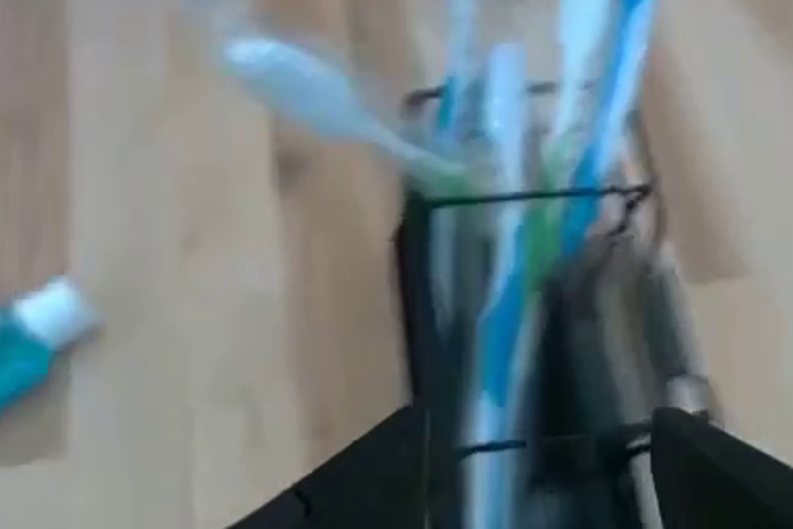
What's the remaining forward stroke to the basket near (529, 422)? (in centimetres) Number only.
10

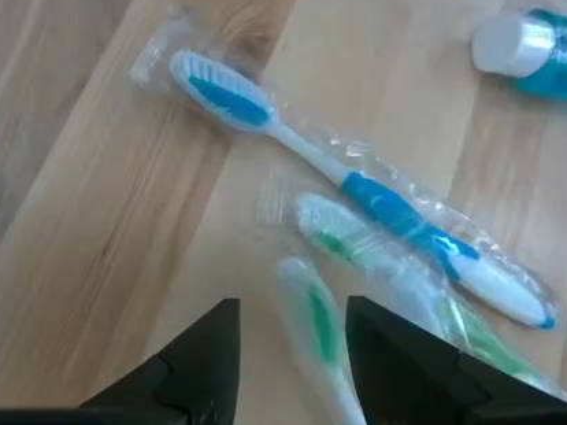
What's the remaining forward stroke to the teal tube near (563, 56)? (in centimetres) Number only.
10

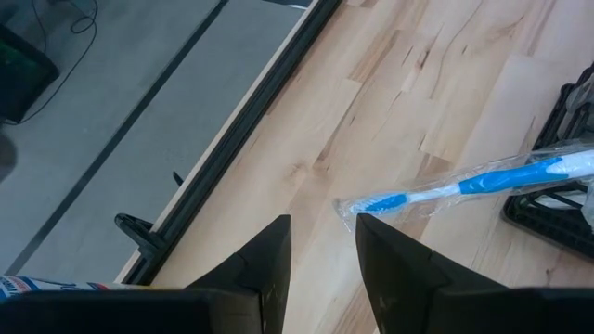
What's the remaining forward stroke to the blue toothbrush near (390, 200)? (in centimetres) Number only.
5

